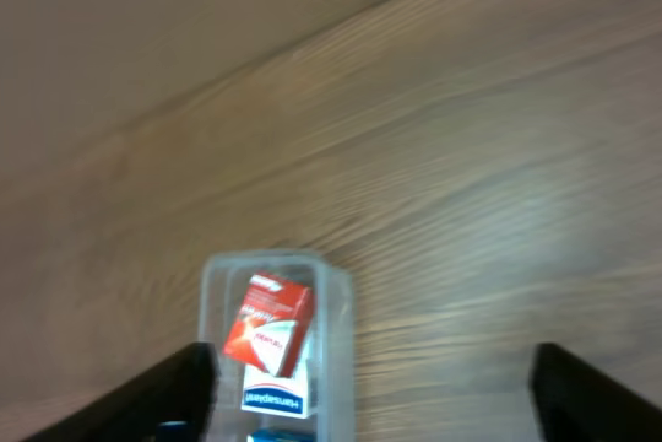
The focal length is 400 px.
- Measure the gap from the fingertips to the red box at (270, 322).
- 31.6 cm.
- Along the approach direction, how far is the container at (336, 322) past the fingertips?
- It's 25.1 cm.
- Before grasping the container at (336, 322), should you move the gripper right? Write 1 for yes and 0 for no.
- 0
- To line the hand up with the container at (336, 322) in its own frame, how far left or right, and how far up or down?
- It's 3.4 cm to the left and 19.0 cm down.
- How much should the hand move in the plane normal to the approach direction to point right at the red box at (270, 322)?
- In the tool frame, pointing the fingers straight at the red box at (270, 322) calls for a shift of 9.7 cm to the left and 18.2 cm down.
